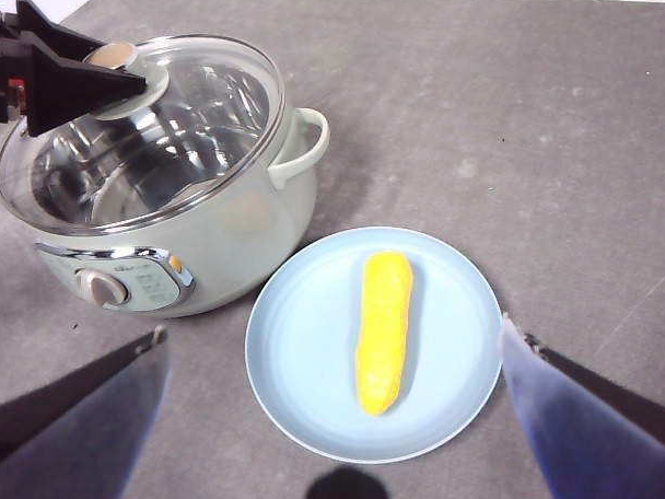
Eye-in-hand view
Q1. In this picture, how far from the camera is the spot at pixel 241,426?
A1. around 14.8 inches

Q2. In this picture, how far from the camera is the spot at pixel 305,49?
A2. around 26.9 inches

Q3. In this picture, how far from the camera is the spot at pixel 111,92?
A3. around 14.9 inches

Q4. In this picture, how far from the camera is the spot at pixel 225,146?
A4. around 19.4 inches

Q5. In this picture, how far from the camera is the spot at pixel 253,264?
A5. around 16.0 inches

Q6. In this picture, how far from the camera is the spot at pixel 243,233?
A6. around 15.0 inches

